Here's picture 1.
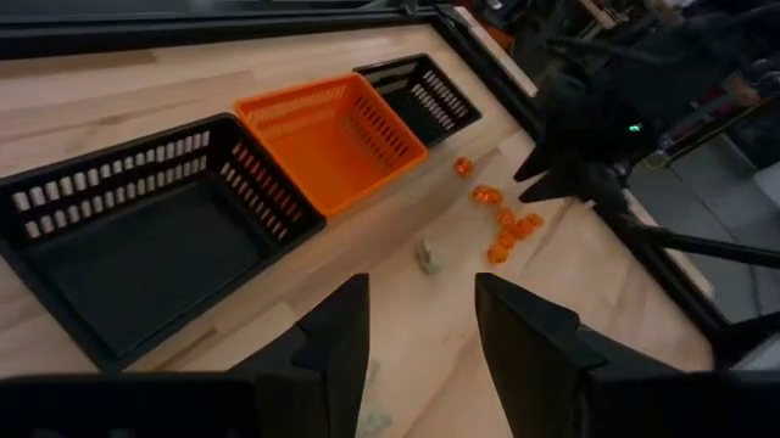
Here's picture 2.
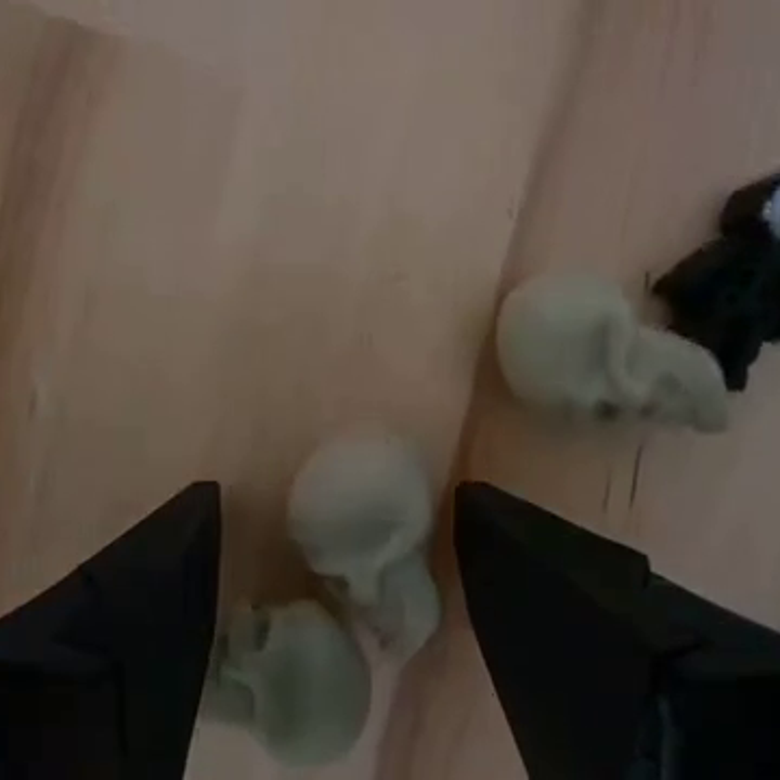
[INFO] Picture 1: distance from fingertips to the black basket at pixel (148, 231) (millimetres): 240
